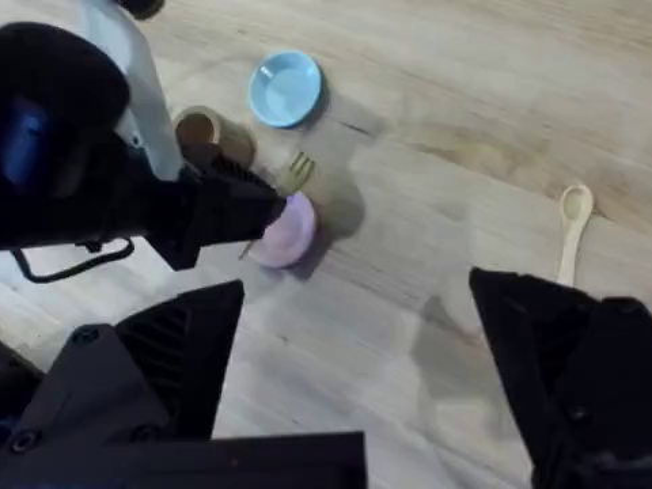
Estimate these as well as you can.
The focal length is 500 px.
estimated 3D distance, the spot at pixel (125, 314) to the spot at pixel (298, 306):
20.3 cm.
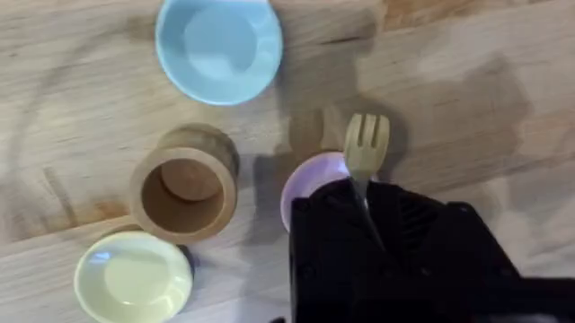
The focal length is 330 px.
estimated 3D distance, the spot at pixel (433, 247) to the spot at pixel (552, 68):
23.2 cm.
